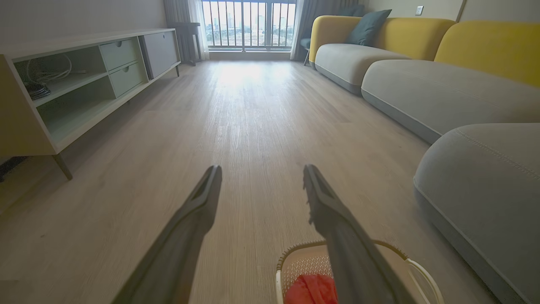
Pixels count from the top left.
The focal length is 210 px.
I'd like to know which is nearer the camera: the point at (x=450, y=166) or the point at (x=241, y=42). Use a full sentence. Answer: The point at (x=450, y=166) and the point at (x=241, y=42) differ in depth, and the closer of them is the point at (x=450, y=166).
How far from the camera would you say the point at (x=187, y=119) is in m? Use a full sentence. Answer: The point at (x=187, y=119) sits 1.43 meters from the camera.
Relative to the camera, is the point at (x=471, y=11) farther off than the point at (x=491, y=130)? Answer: Yes
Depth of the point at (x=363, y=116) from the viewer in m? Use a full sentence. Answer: From the viewpoint of this photo, the point at (x=363, y=116) is 1.50 meters away.
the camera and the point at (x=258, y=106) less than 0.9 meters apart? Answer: No
